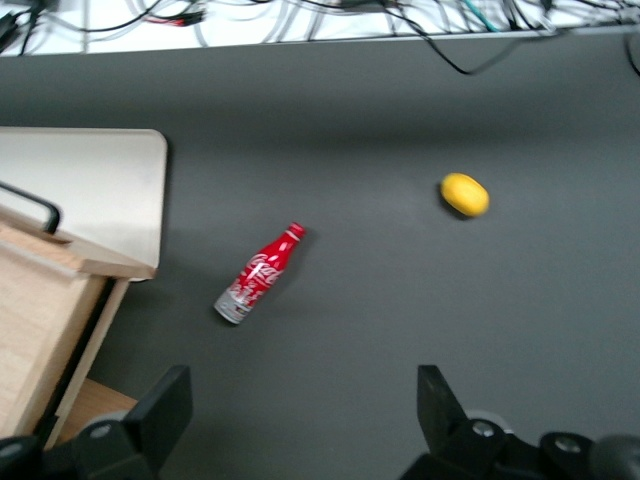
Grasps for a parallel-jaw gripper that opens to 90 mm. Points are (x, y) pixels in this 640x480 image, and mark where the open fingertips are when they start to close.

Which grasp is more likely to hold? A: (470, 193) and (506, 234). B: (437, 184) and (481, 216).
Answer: B

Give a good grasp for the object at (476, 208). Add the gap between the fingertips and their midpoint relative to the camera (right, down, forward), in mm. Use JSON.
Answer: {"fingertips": [[449, 216], [477, 177]], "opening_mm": 82, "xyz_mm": [231, -73, 642]}

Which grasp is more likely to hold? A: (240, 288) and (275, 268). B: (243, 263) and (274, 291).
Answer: B

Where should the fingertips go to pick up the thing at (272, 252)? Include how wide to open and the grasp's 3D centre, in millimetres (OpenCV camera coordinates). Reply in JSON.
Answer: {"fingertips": [[247, 257], [280, 285]], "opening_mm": 71, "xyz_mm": [-100, 51, 635]}

